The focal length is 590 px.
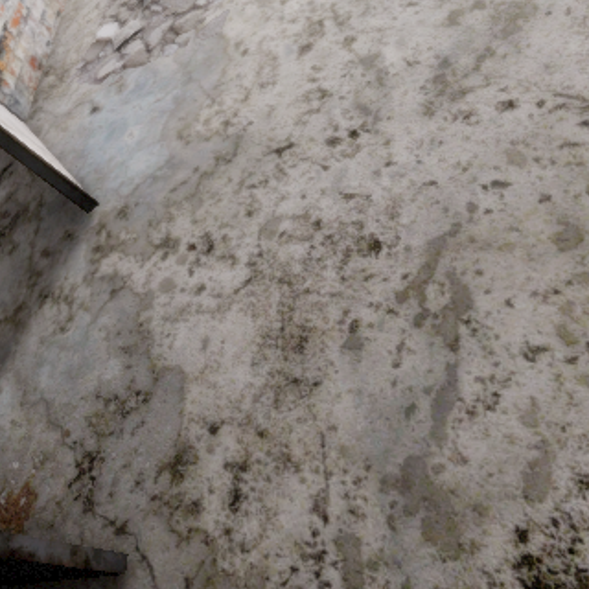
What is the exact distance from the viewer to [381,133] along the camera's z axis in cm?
196

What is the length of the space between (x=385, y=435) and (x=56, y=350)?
136 centimetres

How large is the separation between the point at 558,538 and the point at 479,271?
64cm

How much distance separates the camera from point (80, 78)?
10.7 ft

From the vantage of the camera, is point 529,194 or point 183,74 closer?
point 529,194

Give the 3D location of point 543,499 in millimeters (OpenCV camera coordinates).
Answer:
(521, 422, 1289)

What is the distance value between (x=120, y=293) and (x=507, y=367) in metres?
1.42

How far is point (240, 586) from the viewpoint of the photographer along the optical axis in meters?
1.52

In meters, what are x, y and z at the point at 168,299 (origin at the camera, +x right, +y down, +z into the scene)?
(-0.45, 0.01, 2.09)

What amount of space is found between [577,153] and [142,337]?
148cm

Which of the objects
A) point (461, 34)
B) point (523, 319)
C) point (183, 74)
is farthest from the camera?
point (183, 74)

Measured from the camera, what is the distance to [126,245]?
7.70 ft

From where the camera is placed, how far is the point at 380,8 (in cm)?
227

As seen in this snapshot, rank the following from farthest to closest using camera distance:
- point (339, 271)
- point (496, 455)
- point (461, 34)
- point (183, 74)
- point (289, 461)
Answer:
point (183, 74), point (461, 34), point (339, 271), point (289, 461), point (496, 455)

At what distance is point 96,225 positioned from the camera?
8.22ft

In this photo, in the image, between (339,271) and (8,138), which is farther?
(8,138)

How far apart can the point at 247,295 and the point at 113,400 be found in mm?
575

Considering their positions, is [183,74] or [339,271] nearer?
[339,271]

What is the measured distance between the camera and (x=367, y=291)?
172cm

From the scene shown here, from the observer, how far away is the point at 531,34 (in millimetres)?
1850

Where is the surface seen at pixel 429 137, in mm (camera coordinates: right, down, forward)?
(435, -513, 1859)

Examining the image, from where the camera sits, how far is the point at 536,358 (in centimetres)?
142

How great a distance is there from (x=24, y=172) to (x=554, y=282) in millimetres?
2666
